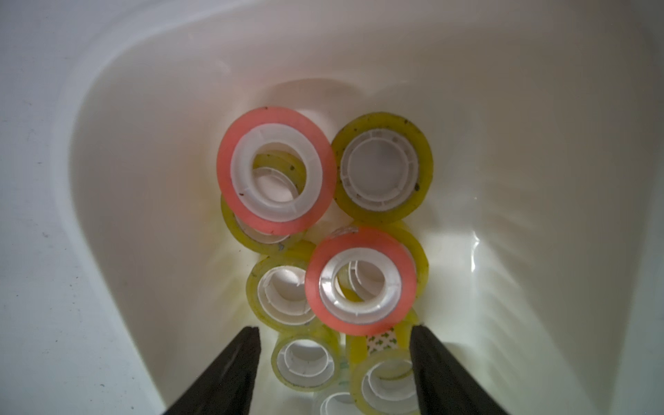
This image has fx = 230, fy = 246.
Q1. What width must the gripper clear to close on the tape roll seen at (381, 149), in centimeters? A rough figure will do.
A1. Around 4 cm, I'd say.

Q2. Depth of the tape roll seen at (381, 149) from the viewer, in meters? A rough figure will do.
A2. 0.11 m from the camera.

